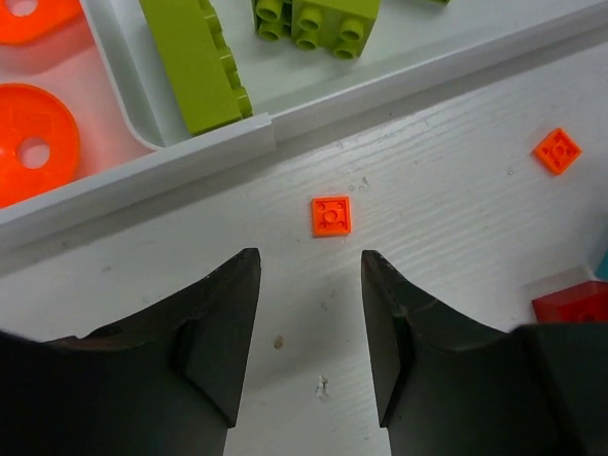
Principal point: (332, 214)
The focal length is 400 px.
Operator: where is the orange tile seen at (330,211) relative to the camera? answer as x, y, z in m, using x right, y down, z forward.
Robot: [0.000, -0.001, 0.174]
